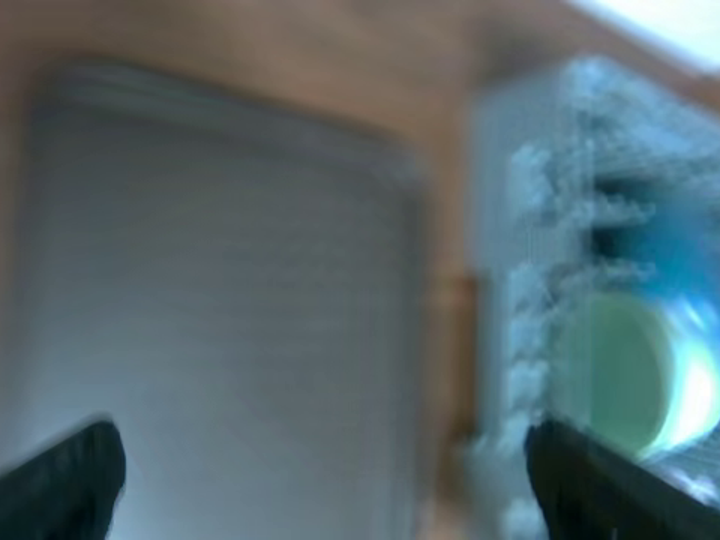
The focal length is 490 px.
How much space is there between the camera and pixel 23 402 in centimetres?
24.7

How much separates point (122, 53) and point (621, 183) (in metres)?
0.450

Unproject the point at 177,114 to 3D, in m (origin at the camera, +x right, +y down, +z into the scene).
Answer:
(-0.116, -0.099, 0.301)

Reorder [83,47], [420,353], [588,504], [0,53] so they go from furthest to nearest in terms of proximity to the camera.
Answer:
[420,353] → [83,47] → [0,53] → [588,504]

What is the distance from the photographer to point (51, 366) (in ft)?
0.839

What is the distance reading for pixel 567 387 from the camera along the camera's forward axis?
0.389 metres

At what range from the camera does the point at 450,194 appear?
441mm

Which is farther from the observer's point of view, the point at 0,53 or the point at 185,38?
the point at 185,38

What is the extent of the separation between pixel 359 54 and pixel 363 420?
28.7cm

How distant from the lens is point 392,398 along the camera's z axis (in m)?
0.393

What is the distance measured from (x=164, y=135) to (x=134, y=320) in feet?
0.380

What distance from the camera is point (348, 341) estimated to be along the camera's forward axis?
371 millimetres

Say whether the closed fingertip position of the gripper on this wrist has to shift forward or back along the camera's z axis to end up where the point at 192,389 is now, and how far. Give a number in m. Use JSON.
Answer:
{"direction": "forward", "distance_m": 0.206}

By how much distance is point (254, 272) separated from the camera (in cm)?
32.8

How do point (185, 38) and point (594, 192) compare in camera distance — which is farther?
point (594, 192)

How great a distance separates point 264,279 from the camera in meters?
0.333

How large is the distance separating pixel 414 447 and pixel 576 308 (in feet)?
0.556

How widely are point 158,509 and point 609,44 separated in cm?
67.4

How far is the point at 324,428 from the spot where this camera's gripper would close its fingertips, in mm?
273

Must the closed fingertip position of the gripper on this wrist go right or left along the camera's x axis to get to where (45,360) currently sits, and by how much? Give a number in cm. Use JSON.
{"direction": "left", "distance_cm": 16.5}

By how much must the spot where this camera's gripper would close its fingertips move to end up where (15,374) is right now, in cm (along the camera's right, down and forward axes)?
(-17.6, 2.2, 15.1)

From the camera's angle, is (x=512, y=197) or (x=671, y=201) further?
(x=671, y=201)

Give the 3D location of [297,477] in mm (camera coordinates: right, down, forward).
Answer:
(-44, 147, 340)

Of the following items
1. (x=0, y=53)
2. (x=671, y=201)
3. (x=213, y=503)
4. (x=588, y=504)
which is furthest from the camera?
(x=671, y=201)

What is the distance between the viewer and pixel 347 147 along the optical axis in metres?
0.373

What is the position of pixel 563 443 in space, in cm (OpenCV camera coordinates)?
(3.5, 3.0, 8.6)

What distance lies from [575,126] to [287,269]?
258 millimetres
